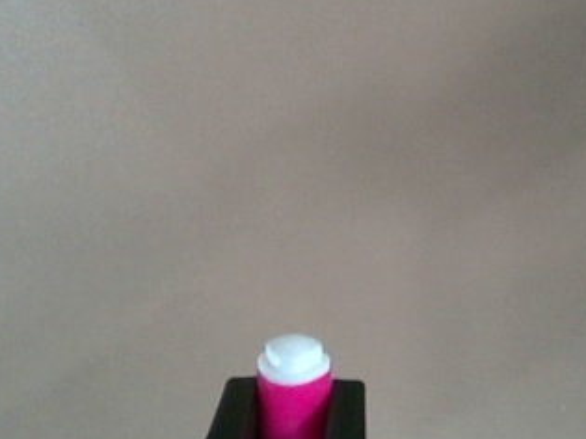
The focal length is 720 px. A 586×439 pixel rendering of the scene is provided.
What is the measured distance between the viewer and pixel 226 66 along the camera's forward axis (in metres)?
0.269

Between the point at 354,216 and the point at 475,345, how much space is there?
85mm

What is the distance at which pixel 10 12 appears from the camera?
261 mm

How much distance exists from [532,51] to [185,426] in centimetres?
22.5

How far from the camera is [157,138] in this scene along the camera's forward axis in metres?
0.281

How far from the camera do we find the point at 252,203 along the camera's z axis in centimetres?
29.3

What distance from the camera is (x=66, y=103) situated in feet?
0.904

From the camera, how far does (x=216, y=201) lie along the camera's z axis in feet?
0.960

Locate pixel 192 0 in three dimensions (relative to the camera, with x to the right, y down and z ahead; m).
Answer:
(-0.036, -0.079, 0.258)

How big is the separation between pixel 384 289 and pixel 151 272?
0.098m

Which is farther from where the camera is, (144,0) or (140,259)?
(140,259)

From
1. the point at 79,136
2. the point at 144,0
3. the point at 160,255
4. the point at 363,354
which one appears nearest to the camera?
the point at 144,0

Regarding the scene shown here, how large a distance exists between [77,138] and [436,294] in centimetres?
16.1

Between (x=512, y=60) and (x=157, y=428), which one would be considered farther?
(x=157, y=428)

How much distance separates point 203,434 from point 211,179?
12.7 cm

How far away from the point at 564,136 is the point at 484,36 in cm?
5.4

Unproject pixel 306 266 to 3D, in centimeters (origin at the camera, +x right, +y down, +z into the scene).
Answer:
(0.6, 2.0, 30.6)

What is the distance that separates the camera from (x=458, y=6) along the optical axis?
258 millimetres

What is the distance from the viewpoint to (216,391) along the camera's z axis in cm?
33.3

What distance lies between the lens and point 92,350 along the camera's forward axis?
12.72 inches

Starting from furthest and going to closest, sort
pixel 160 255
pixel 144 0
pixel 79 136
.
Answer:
1. pixel 160 255
2. pixel 79 136
3. pixel 144 0

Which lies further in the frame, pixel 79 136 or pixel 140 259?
pixel 140 259

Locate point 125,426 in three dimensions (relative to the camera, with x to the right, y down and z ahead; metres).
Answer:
(-0.075, 0.094, 0.341)
